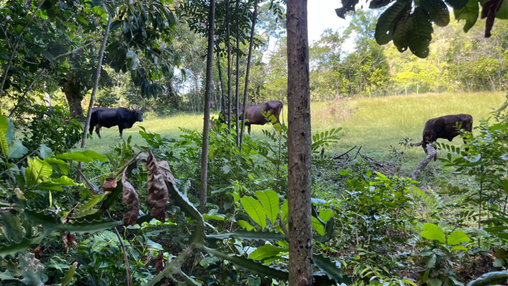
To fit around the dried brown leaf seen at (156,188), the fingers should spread 0.3ft.
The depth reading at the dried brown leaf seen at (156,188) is 4.3ft.
